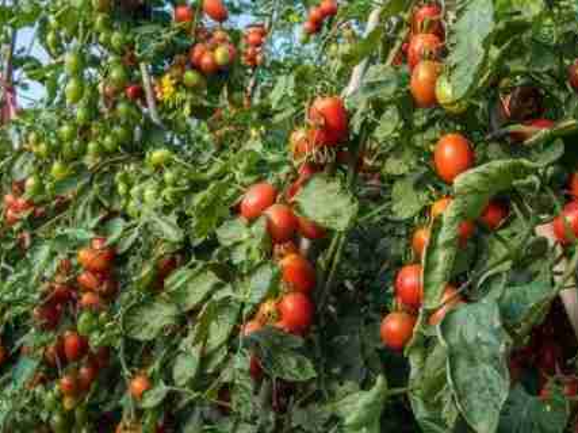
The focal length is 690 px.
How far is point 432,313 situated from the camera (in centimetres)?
61

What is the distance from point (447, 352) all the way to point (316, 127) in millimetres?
318

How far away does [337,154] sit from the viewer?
773 millimetres

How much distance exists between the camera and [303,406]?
89 cm

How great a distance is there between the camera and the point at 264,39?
169 cm

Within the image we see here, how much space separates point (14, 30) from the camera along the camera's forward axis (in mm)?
1475

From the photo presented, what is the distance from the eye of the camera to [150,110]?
1.39m

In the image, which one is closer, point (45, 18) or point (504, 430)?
point (504, 430)

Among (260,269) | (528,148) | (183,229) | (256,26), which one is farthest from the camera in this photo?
(256,26)

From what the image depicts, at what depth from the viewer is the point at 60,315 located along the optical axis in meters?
1.35

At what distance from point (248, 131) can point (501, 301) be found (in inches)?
32.4

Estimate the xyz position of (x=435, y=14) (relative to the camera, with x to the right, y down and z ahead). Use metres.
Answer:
(0.15, -0.21, 0.71)

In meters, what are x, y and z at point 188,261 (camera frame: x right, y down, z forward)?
(-0.15, 0.07, 1.06)

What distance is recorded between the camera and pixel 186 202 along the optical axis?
1.00m

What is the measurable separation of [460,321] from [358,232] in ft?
1.78

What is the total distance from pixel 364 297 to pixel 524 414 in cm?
52

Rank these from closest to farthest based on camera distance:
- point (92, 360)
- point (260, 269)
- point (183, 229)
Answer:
point (260, 269)
point (183, 229)
point (92, 360)

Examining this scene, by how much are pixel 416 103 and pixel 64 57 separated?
944mm

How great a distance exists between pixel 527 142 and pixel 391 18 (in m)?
0.31

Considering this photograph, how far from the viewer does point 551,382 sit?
567mm

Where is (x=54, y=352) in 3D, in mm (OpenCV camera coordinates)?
(-434, 253, 1302)

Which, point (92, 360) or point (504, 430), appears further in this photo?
point (92, 360)

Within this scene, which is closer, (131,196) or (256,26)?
(131,196)
